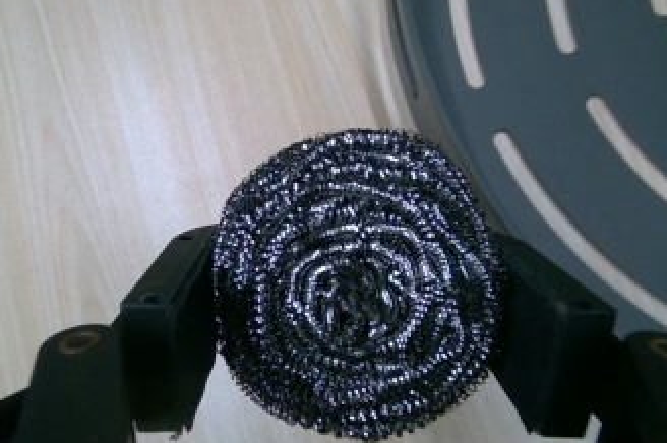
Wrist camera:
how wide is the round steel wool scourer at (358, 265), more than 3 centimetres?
Yes
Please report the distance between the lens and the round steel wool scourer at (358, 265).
65 millimetres
